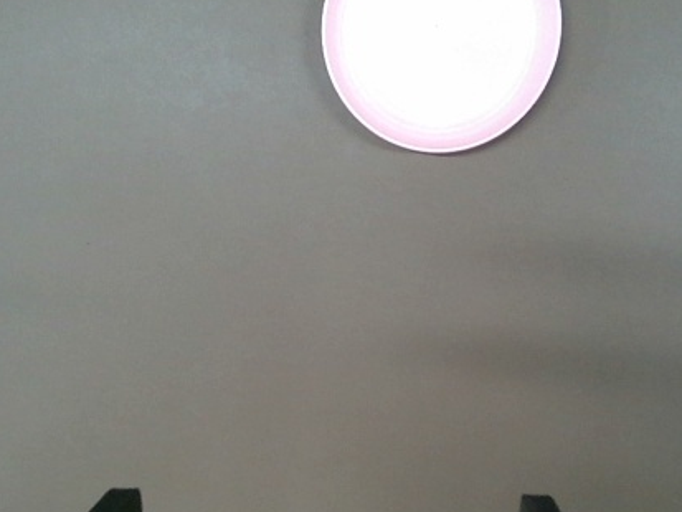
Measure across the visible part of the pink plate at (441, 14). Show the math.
Real span ~ 19.8 cm
Edges: (322, 27), (560, 27)
Span in pixels = 560 - 322 = 238 px
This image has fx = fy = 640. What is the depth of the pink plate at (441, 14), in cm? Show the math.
Depth = focal length * real span / span in pixels = 640 * 19.8 / 238 = 53.2 cm
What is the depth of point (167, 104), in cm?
58.0
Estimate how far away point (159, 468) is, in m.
0.659
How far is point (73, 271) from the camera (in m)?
0.619
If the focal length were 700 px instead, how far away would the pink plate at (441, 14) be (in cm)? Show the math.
Depth = focal length * real span / span in pixels = 700 * 19.8 / 238 = 58.2 cm
